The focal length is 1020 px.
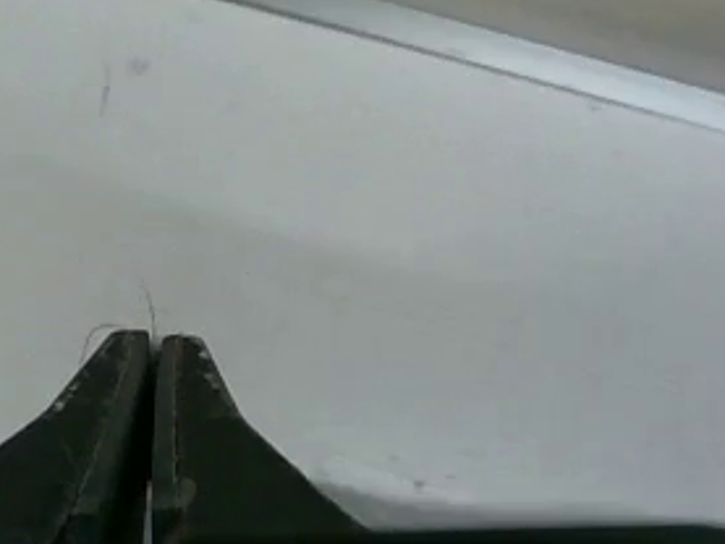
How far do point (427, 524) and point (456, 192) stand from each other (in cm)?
14.8

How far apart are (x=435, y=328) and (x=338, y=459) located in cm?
7.2

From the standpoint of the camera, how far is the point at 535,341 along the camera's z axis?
1.498 feet

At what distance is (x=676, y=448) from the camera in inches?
17.89

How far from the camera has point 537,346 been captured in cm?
45.6

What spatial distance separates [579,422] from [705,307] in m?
0.083

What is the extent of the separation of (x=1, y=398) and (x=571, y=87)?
30.1 cm

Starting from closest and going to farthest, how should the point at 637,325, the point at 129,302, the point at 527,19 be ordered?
the point at 129,302 < the point at 637,325 < the point at 527,19

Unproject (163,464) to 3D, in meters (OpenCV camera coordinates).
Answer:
(-0.019, 0.018, 0.095)

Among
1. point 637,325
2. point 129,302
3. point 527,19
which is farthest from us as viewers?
point 527,19

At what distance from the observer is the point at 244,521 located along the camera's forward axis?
3.16 inches

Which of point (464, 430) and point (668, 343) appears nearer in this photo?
point (464, 430)

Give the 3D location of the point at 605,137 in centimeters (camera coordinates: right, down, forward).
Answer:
(11.1, -6.3, 50.1)

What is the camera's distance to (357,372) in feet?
1.423

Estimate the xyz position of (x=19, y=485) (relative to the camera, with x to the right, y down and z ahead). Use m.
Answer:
(-0.030, 0.019, 0.087)

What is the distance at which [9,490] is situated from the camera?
85 mm

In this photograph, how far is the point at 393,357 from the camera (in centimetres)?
44.0

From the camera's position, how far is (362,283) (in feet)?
1.470

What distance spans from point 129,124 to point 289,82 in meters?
0.078

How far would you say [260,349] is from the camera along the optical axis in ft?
1.404

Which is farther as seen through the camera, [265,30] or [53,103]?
[265,30]

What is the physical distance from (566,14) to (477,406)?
0.199m

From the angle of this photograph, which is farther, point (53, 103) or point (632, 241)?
point (632, 241)
